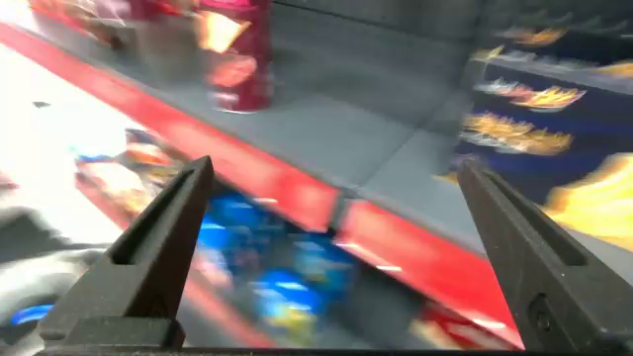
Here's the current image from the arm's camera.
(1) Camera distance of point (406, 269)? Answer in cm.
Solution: About 26.0 centimetres
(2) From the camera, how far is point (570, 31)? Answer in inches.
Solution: About 13.6 inches
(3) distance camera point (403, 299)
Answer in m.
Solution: About 0.648 metres
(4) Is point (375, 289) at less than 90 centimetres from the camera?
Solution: Yes
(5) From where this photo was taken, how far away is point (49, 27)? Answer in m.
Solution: About 0.576 metres
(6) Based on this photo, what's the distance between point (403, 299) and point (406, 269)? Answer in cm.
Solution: About 43.6 centimetres
